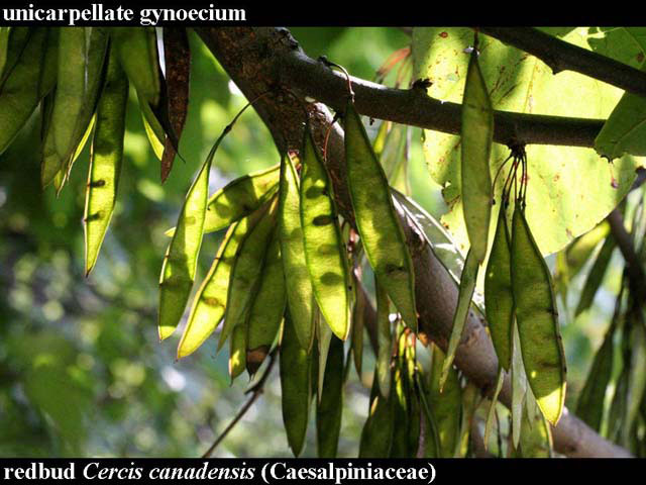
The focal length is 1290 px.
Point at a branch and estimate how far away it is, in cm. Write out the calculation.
Position in the image: (430, 273)
Edges: (233, 27), (575, 455)
Size in the image = √((575 − 233)² + (455 − 27)²) = 548 px
Actual size ≈ 18.2 cm
Distance from the camera = focal length × actual size / size in the image = 1290 × 18.2 / 548 = 42.8 cm
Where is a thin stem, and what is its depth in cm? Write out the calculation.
Position in the image: (245, 406)
Edges: (208, 457), (276, 349)
Size in the image = √((276 − 208)² + (457 − 349)²) = 128 px
Actual size ≈ 5.2 cm
Distance from the camera = focal length × actual size / size in the image = 1290 × 5.2 / 128 = 52.4 cm
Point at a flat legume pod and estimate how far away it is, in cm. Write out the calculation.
Position in the image: (379, 218)
Edges: (348, 101), (413, 329)
Size in the image = √((413 − 348)² + (329 − 101)²) = 237 px
Actual size ≈ 6.8 cm
Distance from the camera = focal length × actual size / size in the image = 1290 × 6.8 / 237 = 37.0 cm
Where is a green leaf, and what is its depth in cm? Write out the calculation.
Position in the image: (544, 161)
Edges: (427, 27), (601, 219)
Size in the image = √((601 − 427)² + (219 − 27)²) = 259 px
Actual size ≈ 9.8 cm
Distance from the camera = focal length × actual size / size in the image = 1290 × 9.8 / 259 = 48.8 cm
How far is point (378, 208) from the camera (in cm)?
36.9
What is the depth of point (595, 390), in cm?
60.4
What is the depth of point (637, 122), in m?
0.38
